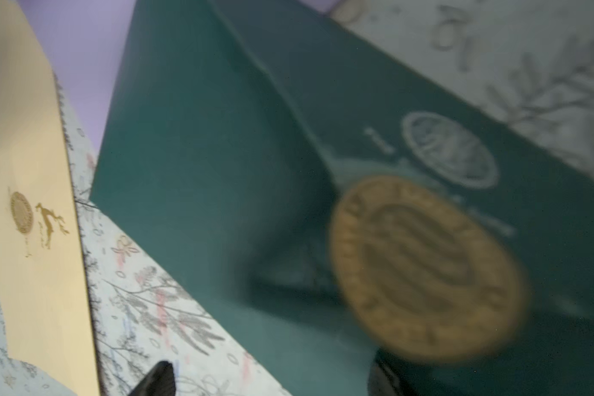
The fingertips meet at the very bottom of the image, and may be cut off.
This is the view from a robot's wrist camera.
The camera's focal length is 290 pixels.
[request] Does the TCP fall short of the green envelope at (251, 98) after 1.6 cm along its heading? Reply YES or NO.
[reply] YES
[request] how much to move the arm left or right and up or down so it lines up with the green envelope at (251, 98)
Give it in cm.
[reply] Left: 1 cm, up: 8 cm
